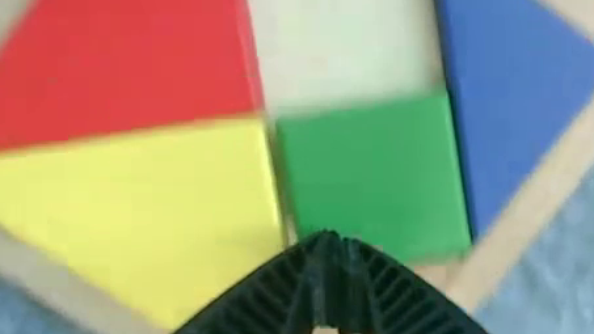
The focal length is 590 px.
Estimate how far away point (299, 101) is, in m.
0.12
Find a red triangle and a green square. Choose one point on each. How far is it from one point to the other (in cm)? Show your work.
Red triangle: pixel (133, 41), depth ≈ 10.9 cm
Green square: pixel (371, 173), depth ≈ 11.4 cm
Offset in the image plane ≈ 5.0 cm
Depth offset = 11.4 - 10.9 = 0.5 cm
Straight-line distance = sqrt(offset in the image plane^2 + depth offset^2) = sqrt(5.0^2 + 0.5^2) = 5.0 cm
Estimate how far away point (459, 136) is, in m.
0.12
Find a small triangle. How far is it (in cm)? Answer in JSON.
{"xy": [523, 71], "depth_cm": 11.4}
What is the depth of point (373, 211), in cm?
11.6
